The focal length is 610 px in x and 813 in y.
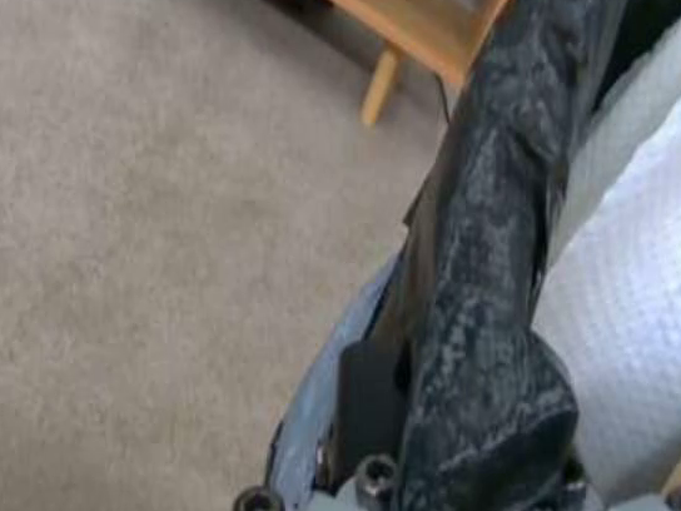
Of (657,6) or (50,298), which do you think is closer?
(657,6)

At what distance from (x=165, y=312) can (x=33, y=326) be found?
140 mm

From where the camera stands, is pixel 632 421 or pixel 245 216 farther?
pixel 245 216

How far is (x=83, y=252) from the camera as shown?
28.97 inches

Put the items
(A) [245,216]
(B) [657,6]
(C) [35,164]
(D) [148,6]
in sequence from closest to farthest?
(B) [657,6]
(C) [35,164]
(A) [245,216]
(D) [148,6]

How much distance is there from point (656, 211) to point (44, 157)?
0.805 m

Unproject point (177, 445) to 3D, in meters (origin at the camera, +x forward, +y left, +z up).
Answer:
(0.638, 0.169, -0.149)

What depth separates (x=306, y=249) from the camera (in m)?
0.899

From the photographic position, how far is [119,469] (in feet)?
1.968

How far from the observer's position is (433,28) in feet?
3.784

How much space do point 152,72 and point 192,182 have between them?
195mm

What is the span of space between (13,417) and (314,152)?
58.6 centimetres

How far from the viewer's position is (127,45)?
100.6cm

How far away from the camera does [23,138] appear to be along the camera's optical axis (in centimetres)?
80.4

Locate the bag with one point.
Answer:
[483,321]

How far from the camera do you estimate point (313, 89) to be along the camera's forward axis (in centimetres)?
116.2

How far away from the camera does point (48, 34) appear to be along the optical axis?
0.943 meters

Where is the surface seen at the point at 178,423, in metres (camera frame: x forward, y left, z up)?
(0.653, 0.171, -0.135)
